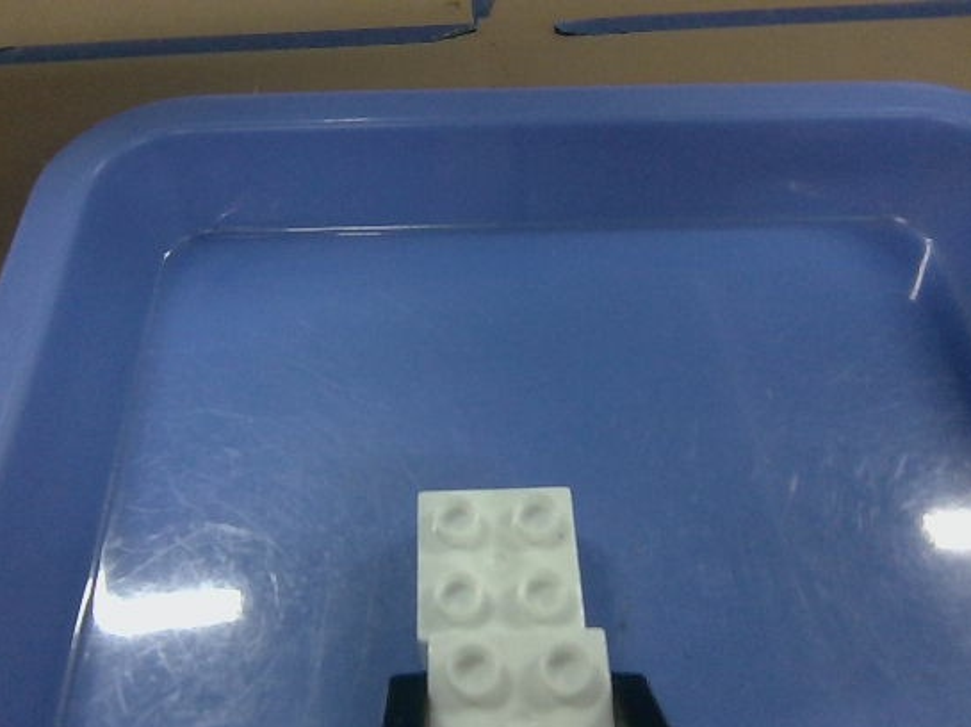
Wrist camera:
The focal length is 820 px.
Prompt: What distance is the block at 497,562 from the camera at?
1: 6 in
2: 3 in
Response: 1

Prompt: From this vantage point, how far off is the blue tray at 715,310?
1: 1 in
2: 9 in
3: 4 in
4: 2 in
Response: 2

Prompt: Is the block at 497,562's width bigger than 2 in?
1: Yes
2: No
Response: 2

